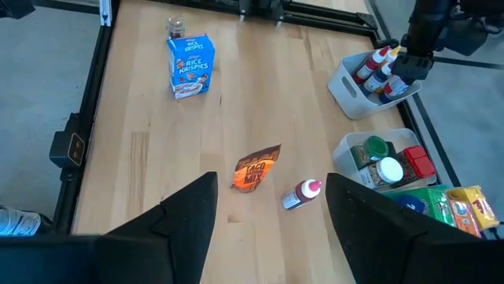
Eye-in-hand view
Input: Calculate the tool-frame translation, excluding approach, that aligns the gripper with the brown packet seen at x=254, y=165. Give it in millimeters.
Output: In the gripper's frame, pointing the fingers straight at the brown packet seen at x=254, y=165 calls for a shift of 5 millimeters to the left and 128 millimeters down.
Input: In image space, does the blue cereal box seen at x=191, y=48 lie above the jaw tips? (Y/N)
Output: Y.
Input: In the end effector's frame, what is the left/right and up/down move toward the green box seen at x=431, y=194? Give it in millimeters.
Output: The in-plane displacement from the gripper axis to the green box seen at x=431, y=194 amounts to 291 millimeters to the right and 178 millimeters down.
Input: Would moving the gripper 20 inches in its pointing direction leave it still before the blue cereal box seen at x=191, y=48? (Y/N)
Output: N
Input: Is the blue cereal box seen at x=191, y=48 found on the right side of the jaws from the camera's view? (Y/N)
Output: N
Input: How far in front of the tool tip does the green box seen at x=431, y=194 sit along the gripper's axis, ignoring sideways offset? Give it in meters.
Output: 0.270 meters from the fingertips.
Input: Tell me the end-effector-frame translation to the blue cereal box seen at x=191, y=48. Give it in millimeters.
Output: Go 112 millimeters to the left, 49 millimeters up and 364 millimeters forward.
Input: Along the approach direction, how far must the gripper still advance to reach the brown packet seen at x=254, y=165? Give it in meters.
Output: About 0.278 meters, forward only.
